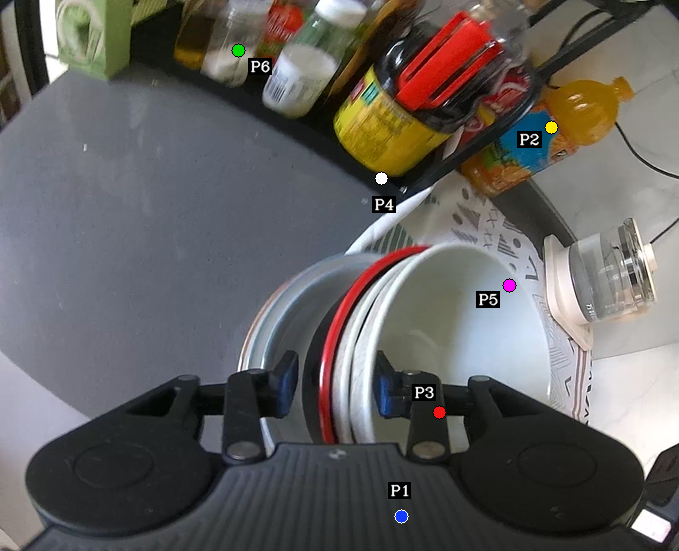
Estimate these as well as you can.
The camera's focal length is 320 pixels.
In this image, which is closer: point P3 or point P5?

Point P3

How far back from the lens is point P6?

0.219 m

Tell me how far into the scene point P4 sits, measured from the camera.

0.292 m

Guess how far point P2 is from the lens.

0.275 m

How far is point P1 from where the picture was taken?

0.042 m

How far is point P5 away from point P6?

0.291 m

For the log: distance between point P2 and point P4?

0.225 m

